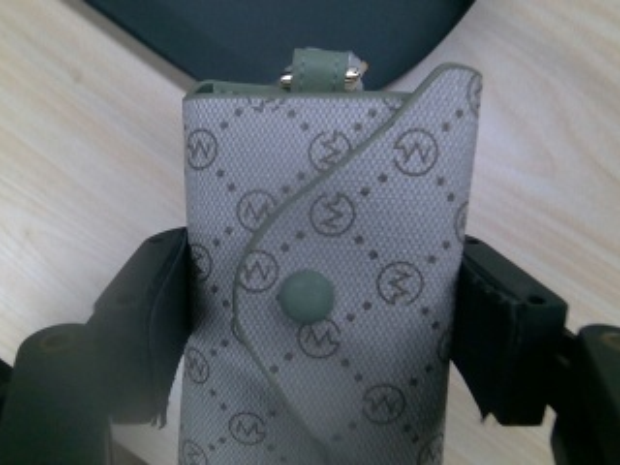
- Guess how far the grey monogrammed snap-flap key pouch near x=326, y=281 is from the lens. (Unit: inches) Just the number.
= 3.0
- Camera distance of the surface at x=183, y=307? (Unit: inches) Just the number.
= 3.2
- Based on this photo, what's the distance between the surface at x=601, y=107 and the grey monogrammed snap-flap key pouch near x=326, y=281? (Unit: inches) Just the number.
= 6.9
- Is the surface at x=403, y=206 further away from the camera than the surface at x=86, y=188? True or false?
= false
